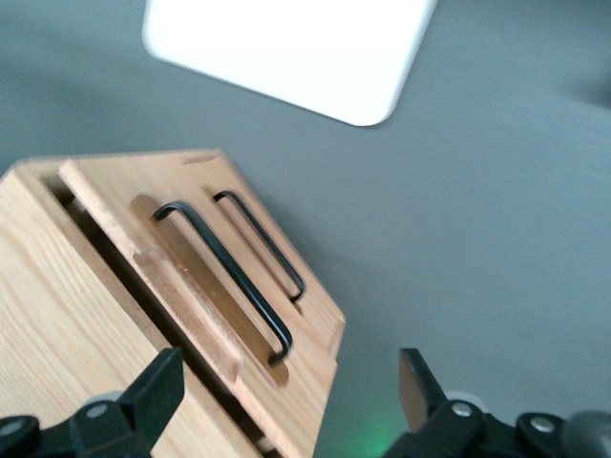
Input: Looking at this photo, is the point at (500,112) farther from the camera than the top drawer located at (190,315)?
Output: yes
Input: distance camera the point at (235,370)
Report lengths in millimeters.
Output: about 279 millimeters
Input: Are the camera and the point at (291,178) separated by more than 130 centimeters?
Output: no
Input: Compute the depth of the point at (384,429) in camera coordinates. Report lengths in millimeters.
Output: about 658 millimeters
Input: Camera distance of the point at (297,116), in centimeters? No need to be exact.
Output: about 55 centimeters
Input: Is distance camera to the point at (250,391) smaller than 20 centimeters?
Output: no
